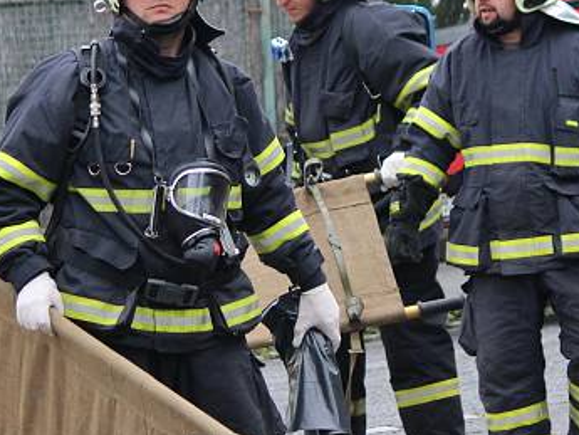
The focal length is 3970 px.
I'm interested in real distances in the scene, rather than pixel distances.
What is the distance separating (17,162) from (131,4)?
21.7 inches

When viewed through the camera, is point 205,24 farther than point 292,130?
No

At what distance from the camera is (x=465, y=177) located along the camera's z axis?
13.3m

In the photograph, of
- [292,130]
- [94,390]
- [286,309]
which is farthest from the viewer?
[292,130]

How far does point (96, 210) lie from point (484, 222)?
3.05m

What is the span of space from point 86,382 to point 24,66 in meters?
15.8

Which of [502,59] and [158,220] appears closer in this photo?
[158,220]

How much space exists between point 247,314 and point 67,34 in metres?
15.2

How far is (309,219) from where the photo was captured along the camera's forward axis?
562 inches

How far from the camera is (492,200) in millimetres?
13024

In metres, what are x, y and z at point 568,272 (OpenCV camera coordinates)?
(0.91, 0.18, 12.98)

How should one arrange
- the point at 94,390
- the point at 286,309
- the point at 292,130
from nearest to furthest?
1. the point at 94,390
2. the point at 286,309
3. the point at 292,130

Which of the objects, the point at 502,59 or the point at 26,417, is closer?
the point at 26,417

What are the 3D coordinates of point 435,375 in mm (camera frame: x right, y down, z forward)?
(543, 586, 14762)

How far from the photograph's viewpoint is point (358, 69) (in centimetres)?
1472

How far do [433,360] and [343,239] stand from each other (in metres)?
0.82

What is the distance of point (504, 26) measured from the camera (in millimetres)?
13182

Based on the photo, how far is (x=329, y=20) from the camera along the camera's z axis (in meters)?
14.8

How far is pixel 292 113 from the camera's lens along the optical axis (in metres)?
15.2

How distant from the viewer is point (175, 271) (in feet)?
33.5

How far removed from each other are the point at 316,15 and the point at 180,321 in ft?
15.7

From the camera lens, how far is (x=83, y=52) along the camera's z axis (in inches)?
405

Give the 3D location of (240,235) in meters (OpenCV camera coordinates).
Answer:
(-0.13, 0.05, 10.70)
